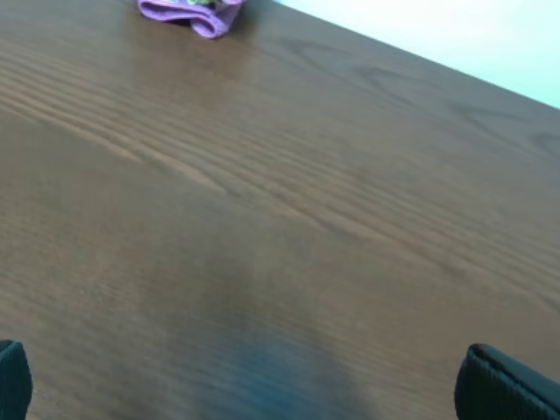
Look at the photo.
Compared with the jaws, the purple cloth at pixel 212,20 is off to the left.
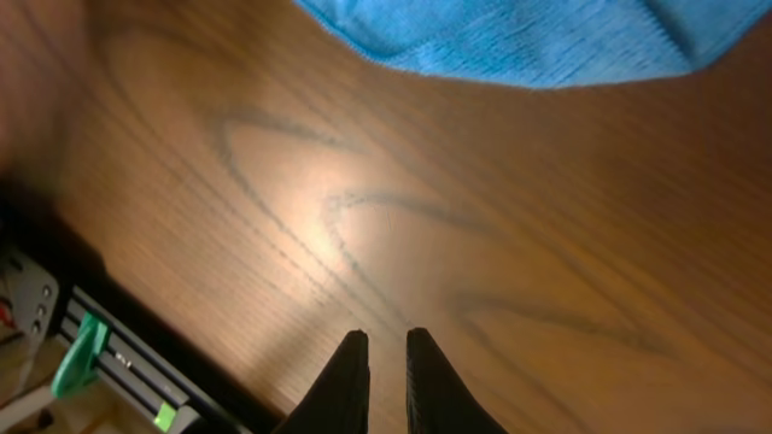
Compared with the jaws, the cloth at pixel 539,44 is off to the right.
